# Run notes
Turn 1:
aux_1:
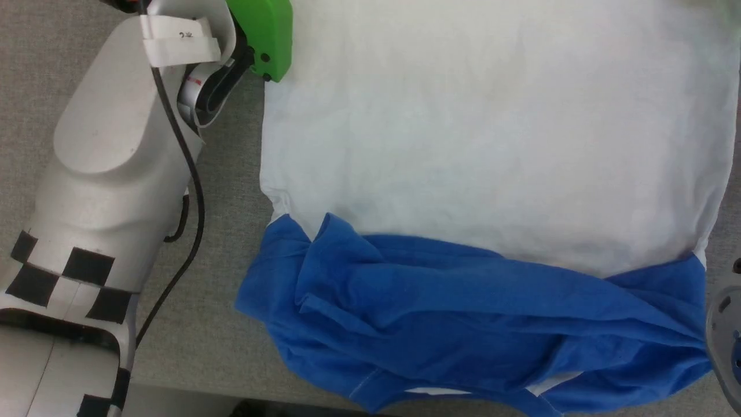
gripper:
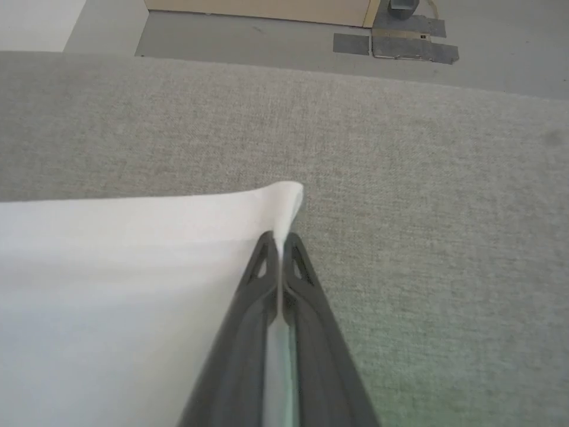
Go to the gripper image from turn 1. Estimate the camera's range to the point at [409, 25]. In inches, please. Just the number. 24.6
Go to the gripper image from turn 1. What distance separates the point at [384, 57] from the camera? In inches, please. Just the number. 23.7
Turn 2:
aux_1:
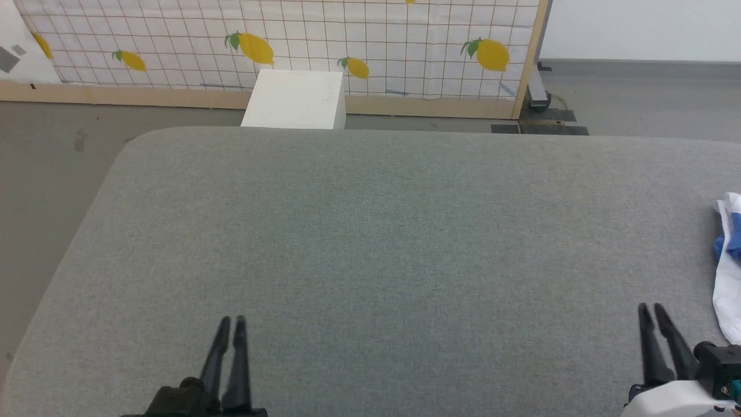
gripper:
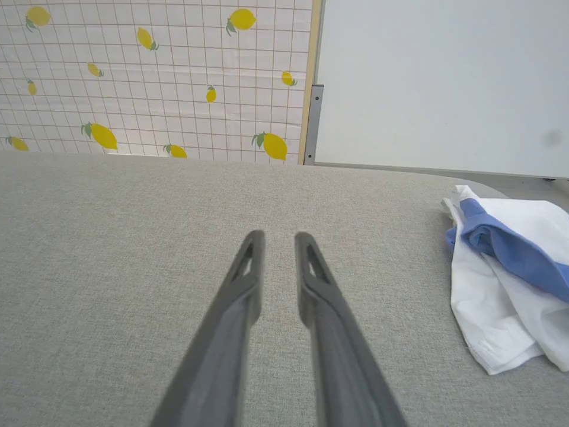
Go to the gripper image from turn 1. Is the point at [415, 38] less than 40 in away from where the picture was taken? yep
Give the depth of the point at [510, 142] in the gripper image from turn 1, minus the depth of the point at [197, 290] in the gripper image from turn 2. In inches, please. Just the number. -4.3
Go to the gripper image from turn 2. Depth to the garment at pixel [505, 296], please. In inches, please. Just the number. 9.8
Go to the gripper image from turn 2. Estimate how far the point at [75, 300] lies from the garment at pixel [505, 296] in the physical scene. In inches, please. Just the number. 13.9
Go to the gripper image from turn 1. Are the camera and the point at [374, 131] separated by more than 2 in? yep
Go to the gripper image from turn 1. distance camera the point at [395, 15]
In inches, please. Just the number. 24.6
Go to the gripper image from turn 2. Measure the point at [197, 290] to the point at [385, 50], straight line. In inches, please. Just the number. 38.9
